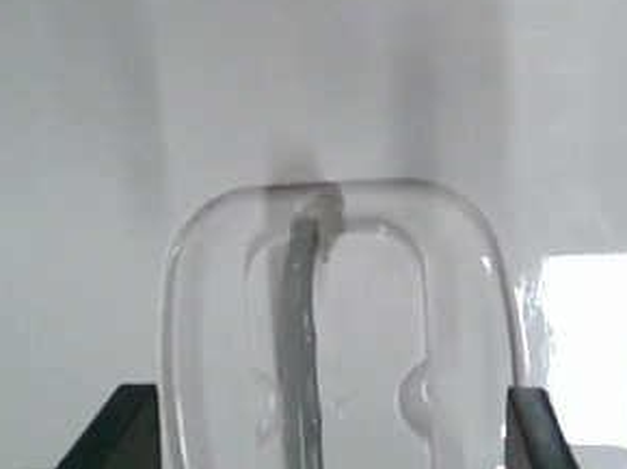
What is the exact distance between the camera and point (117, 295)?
231mm

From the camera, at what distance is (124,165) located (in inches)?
8.70

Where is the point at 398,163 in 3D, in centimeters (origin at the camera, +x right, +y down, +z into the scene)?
(2.2, -1.9, 21.4)

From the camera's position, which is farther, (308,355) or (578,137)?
(308,355)

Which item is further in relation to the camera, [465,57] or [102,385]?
[102,385]

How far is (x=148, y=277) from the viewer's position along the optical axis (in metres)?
0.23

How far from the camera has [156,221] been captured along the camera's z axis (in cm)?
22.4

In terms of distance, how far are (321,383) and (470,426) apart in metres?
0.04

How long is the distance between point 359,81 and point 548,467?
0.11 meters

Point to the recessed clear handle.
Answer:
(316, 429)

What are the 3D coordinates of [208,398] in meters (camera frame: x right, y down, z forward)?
(-0.028, 0.044, 0.238)

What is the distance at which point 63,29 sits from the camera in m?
0.21

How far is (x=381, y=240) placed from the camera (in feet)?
0.73

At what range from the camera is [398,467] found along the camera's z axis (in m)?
0.24

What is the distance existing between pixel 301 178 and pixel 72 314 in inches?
2.84

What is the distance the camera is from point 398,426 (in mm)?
234

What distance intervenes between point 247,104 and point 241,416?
3.39 inches
